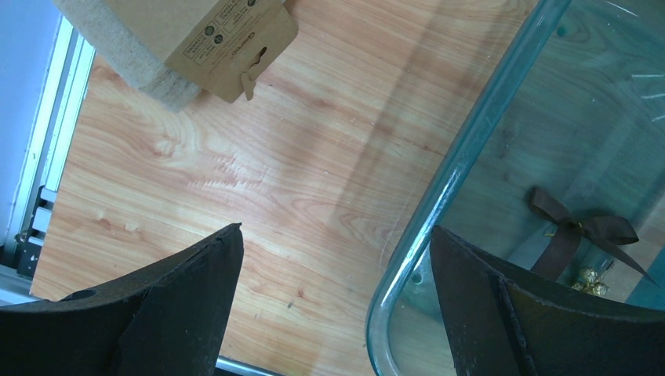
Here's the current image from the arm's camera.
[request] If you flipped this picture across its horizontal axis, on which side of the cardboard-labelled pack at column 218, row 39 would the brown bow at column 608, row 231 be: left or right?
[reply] right
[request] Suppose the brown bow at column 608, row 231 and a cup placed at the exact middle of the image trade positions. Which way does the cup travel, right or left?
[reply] right
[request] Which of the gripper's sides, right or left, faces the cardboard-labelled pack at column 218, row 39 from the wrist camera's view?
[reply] left
